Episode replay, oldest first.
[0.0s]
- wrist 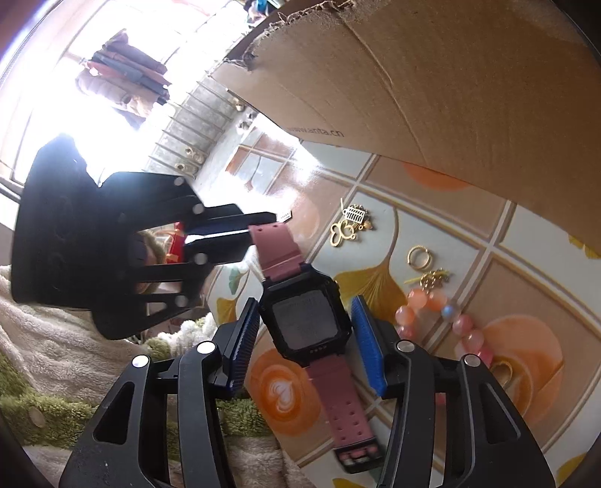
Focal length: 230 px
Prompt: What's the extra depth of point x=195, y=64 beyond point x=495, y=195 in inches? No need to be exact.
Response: 60 inches

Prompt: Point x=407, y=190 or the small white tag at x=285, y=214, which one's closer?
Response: point x=407, y=190

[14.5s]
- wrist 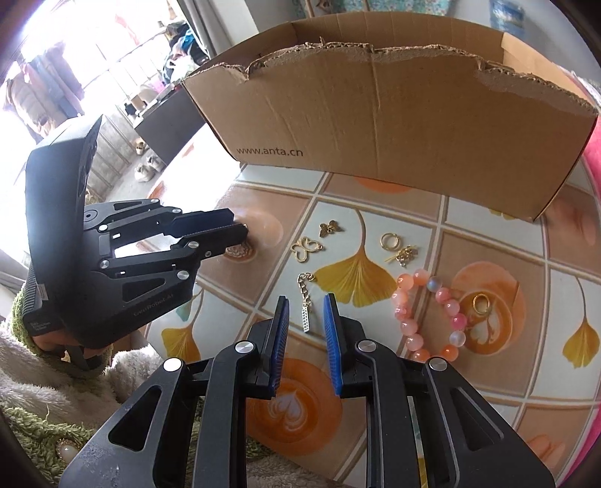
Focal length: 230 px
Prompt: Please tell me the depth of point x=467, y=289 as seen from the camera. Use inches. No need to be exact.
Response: 5 inches

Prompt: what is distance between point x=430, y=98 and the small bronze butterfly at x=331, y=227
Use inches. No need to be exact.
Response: 4 inches

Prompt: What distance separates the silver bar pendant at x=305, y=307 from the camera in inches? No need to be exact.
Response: 6 inches

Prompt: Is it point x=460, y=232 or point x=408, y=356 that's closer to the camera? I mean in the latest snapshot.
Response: point x=408, y=356

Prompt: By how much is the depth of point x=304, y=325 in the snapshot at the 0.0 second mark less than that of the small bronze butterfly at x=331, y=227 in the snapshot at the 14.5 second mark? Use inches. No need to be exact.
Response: 2 inches

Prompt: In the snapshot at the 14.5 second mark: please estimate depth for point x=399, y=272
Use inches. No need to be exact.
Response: 5 inches

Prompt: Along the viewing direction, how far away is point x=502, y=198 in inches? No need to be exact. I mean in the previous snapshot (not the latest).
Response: 4 inches

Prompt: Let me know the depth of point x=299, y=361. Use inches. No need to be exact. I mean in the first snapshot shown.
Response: 4 inches

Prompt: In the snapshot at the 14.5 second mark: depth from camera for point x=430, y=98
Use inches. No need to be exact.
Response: 4 inches

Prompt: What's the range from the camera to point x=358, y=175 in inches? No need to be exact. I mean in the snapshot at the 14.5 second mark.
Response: 7 inches

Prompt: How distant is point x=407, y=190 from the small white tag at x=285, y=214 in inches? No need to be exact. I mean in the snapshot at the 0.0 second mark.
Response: 4 inches

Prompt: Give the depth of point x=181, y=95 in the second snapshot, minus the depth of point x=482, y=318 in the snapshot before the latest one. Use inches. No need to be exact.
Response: 36 inches

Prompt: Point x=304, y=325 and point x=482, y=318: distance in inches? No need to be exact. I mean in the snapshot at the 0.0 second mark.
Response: 4 inches

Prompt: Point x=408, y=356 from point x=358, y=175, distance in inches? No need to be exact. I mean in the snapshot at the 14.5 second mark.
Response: 6 inches

